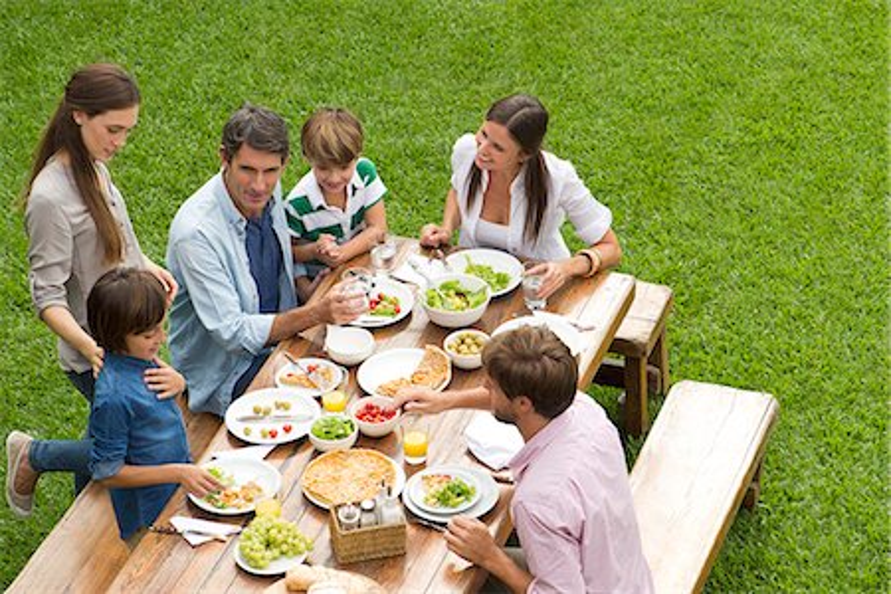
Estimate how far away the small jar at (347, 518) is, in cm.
450.0
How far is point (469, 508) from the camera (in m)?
4.797
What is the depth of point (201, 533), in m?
4.662
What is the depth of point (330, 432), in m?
4.996
